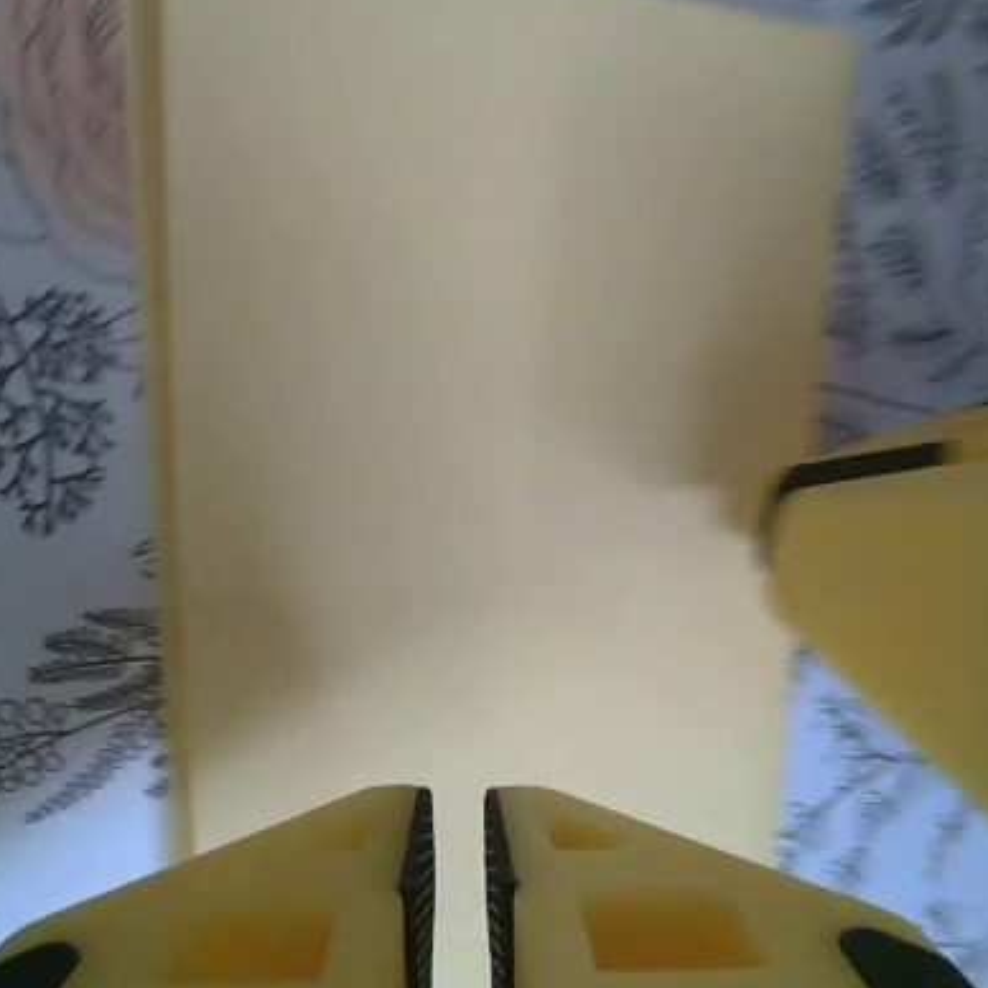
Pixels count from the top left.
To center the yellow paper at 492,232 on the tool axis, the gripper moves 0.004 metres right and 0.045 metres up.
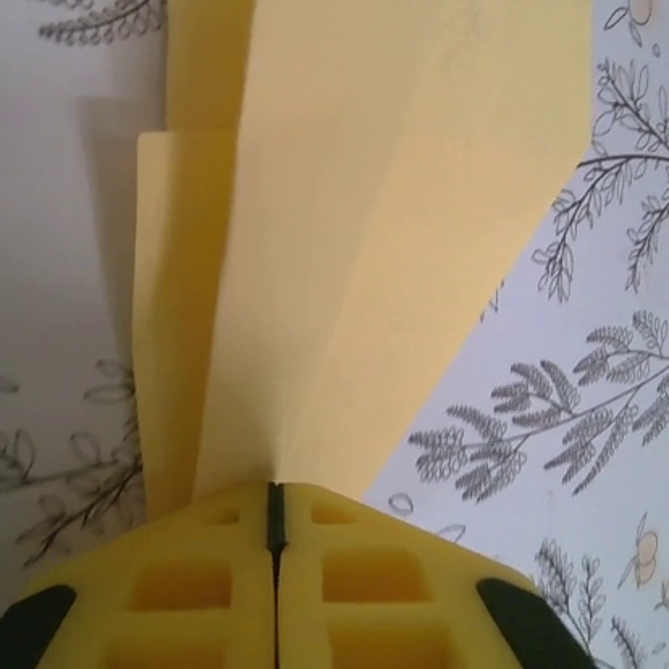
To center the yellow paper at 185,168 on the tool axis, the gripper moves 0.012 metres left and 0.049 metres up.
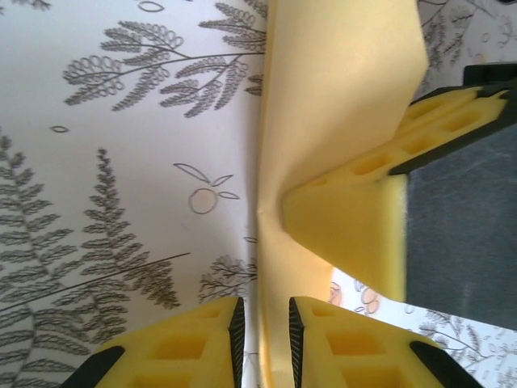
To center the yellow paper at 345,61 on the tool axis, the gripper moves 0.020 metres right and 0.067 metres up.
